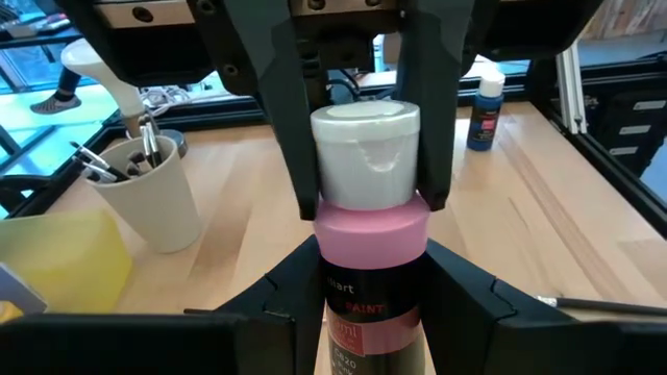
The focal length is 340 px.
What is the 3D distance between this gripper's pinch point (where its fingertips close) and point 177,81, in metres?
0.105

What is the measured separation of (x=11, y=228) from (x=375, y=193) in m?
0.408

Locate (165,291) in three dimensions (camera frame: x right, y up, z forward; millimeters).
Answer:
(-169, -99, 331)

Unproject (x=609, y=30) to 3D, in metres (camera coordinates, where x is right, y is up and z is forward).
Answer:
(2.246, 1.321, 2.753)

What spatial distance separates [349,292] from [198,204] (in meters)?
0.387

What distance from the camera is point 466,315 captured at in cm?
6.8

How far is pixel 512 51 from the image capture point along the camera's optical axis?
139 mm

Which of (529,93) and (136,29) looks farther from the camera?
(529,93)

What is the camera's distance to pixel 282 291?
68 millimetres

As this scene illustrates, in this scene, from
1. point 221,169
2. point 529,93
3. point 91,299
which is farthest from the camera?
point 529,93

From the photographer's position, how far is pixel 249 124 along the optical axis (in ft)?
1.887

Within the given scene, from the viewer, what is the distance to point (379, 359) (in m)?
0.090

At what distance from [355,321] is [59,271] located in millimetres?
318

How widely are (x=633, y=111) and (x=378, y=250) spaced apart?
67.2 centimetres

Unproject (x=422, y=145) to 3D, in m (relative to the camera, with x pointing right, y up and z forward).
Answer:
(0.021, 0.011, 0.082)

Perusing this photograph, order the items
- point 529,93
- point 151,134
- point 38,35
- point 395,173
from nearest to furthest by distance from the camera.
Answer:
point 395,173 < point 151,134 < point 529,93 < point 38,35

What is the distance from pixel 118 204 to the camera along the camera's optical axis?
309 mm

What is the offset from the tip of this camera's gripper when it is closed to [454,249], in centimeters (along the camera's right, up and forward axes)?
(10.7, -3.9, 22.5)

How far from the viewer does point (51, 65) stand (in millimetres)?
2890

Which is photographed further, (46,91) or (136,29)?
(46,91)

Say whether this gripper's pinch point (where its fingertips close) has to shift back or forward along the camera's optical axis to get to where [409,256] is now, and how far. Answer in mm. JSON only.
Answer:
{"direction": "back", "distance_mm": 27}

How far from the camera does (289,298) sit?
0.065 meters

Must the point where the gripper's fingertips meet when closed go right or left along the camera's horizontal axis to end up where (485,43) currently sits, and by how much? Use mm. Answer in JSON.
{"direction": "right", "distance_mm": 51}

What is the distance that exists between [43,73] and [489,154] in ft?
12.704

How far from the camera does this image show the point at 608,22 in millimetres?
2723

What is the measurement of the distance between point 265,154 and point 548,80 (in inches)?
17.74
